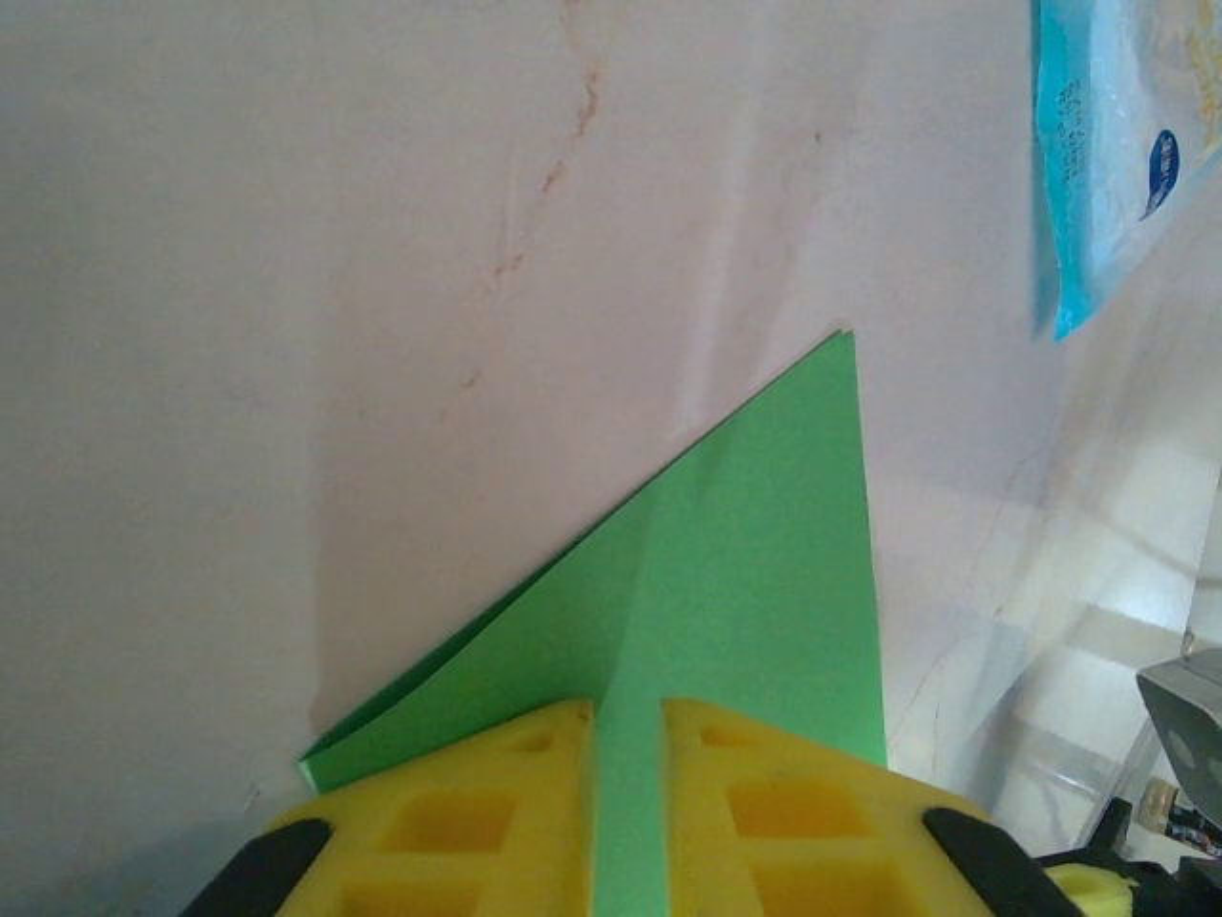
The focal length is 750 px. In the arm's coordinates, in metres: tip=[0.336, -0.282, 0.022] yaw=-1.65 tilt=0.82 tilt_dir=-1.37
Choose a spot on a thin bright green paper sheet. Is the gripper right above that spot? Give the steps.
Thin bright green paper sheet: pixel (722, 591)
Spot straight below the gripper: (599, 722)
Gap right in the picture: about 0.024 m
Gap up in the picture: about 0.010 m
Picture right, in the arm's axes = (cos(yaw), sin(yaw)) = (cos(-1.65), sin(-1.65)) = (-0.079, -0.997)
Picture up, in the arm's axes = (-sin(yaw), cos(yaw)) = (0.997, -0.079)
Move = gap right * picture right + gap up * picture up = 0.024 * (-0.079, -0.997) + 0.010 * (0.997, -0.079) = (0.008, -0.025) m
Target = tip + move = (0.336, -0.282) + (0.008, -0.025) = (0.344, -0.307) m
Length of the move = sqrt(0.008^2 + (-0.025)^2) = 0.026 m
Lined up (within 0.02 m)? 0.026 >= 0.02, so no
